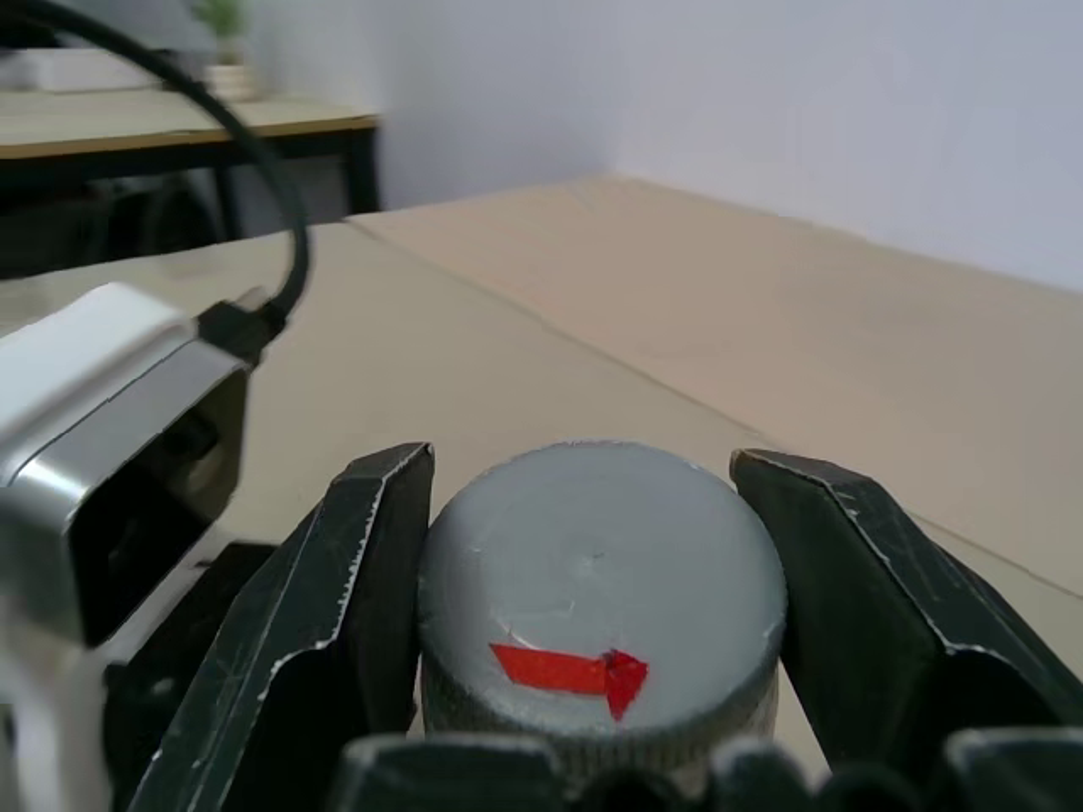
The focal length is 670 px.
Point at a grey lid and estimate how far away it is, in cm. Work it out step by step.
Position in the image: (593, 548)
Opposite edges: (420, 590), (784, 590)
Size in pixels = 784 − 420 = 364 px
Physical size ≈ 4.4 cm
Distance = focal length × physical size ÷ size in pixels = 670 × 4.4 ÷ 364 = 8.1 cm
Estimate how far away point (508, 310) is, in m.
0.508
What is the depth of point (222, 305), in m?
0.141
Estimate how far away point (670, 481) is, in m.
0.092
